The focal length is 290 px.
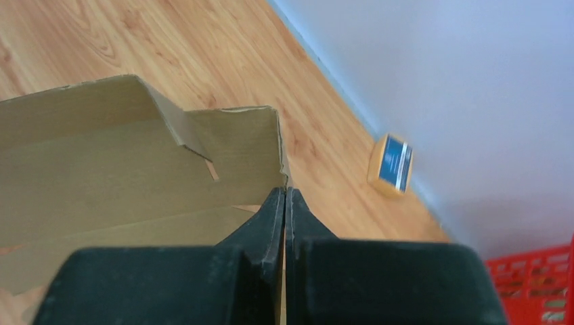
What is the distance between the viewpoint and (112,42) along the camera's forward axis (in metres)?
0.445

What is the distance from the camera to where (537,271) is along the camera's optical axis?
366mm

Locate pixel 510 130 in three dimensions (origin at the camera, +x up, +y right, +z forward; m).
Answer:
(0.046, 0.339, 0.431)

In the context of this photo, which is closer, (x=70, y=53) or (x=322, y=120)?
(x=70, y=53)

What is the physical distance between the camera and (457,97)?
0.461m

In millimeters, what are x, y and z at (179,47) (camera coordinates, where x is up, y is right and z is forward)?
(191, -176, 487)

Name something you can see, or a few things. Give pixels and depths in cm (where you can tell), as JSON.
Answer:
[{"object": "cardboard", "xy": [122, 176]}, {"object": "box", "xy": [391, 162], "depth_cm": 53.8}]

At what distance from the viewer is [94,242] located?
268 mm

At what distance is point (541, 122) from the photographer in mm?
399

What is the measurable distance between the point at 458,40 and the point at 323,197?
1.024ft

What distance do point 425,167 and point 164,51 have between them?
1.699 ft

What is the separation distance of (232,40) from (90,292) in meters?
0.563

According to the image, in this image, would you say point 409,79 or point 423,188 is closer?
point 409,79

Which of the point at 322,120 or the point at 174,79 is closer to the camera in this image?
the point at 174,79

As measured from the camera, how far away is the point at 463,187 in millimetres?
529

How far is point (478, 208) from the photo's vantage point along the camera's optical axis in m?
0.527

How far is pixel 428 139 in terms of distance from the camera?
532 millimetres

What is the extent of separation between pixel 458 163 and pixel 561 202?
0.474ft
